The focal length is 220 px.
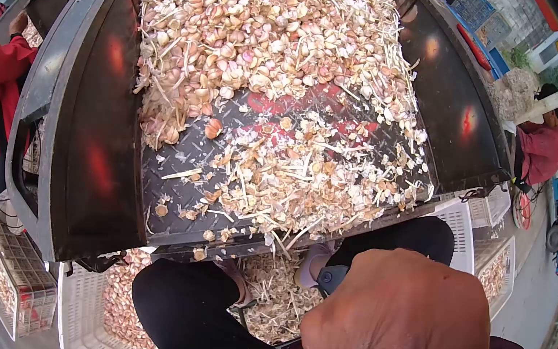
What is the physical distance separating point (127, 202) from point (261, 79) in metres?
0.333

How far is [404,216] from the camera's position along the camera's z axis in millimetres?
441

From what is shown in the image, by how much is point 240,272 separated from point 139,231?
43.4 cm

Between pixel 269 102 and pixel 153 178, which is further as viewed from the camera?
pixel 269 102

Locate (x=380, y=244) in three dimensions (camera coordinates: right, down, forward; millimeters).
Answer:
(279, 186, 545)

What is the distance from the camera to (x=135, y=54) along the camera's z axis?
0.339m

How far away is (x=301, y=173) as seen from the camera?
41.3 centimetres

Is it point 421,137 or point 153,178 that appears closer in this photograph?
point 153,178

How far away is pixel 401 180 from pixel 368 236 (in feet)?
0.618

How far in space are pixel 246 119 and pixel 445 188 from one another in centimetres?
48.7

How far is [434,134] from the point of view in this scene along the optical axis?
0.451 meters

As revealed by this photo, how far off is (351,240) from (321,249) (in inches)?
4.71

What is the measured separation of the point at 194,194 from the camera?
0.374 m

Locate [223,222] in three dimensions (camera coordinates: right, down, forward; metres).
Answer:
(-0.096, 0.082, 0.369)

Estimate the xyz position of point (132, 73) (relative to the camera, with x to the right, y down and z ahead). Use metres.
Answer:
(-0.282, -0.206, 0.338)

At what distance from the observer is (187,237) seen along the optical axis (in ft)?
1.162

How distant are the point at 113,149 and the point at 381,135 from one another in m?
0.535

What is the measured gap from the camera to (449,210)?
0.679 m

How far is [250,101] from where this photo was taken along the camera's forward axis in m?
0.436

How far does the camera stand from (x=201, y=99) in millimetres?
406

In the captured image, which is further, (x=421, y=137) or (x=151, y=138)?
(x=421, y=137)
